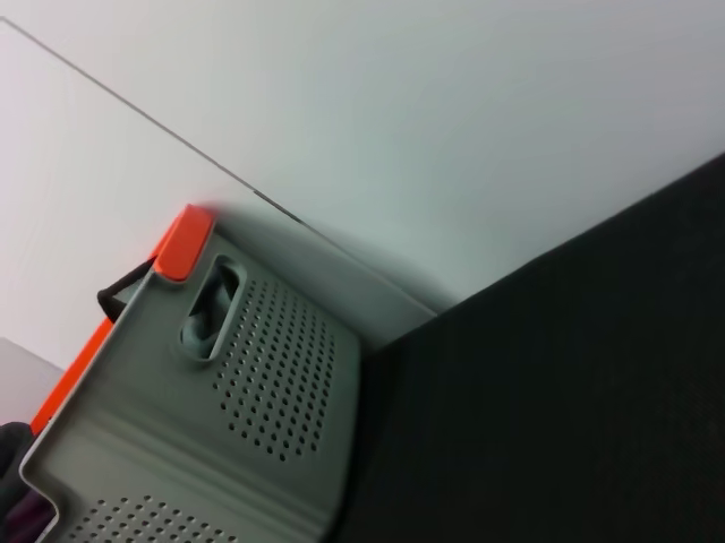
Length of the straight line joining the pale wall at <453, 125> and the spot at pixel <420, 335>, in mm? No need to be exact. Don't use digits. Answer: one hundred eighty-one millimetres
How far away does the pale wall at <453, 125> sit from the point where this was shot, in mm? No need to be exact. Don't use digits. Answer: four hundred fifty millimetres
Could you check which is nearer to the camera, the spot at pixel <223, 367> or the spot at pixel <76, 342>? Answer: the spot at pixel <223, 367>
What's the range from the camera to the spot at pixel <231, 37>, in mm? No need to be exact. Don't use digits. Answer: four hundred forty-six millimetres
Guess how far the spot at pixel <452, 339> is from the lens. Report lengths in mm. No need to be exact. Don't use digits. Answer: five hundred five millimetres
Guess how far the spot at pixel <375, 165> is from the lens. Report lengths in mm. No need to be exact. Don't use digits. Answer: four hundred eighty-nine millimetres
